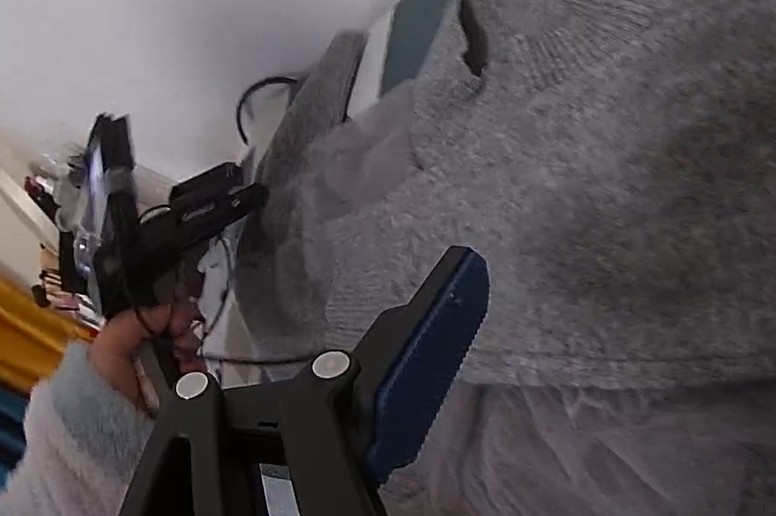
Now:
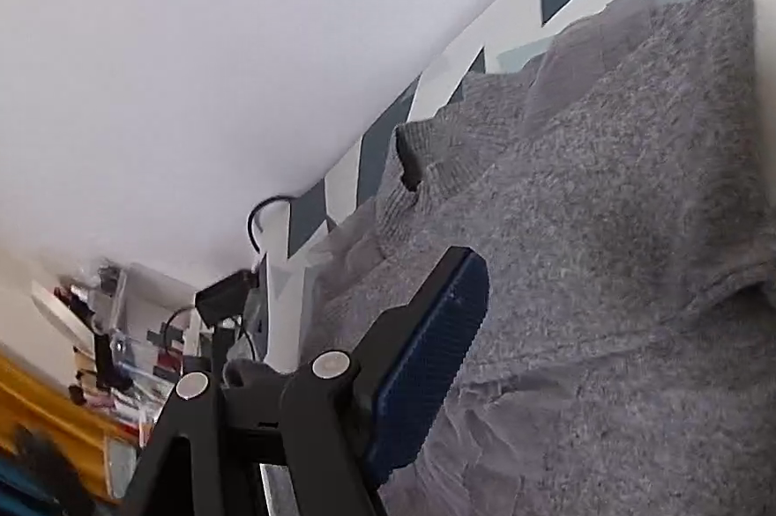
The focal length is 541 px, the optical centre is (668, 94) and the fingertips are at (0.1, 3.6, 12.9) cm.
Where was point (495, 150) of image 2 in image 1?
[631, 22]
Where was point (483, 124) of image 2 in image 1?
out of view
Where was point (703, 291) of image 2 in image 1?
out of view
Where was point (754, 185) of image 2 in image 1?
out of view
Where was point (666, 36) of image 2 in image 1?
out of view
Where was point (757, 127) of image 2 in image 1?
out of view
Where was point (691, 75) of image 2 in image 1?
out of view
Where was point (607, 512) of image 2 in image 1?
out of view
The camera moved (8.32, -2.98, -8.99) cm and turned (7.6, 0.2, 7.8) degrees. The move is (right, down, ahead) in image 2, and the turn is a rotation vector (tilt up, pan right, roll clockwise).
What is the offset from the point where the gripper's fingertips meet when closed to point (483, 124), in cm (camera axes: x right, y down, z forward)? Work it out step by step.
In image 1: out of view, so can't triangulate
Depth ~ 31.1 cm
Right of the camera ~ -11.1 cm
Down from the camera ~ 1.8 cm
Offset = (right, down, depth) - fingertips = (-11.1, 1.8, 31.1) - (0.1, 3.6, 12.9) = (-11.2, -1.8, 18.2) cm
Between the fingers? no
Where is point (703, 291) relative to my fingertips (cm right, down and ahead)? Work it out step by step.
In image 1: out of view, so can't triangulate
Depth ~ 16.9 cm
Right of the camera ~ 1.1 cm
Down from the camera ~ 6.5 cm
Offset = (right, down, depth) - fingertips = (1.1, 6.5, 16.9) - (0.1, 3.6, 12.9) = (1.0, 2.9, 4.0) cm
Between the fingers? no
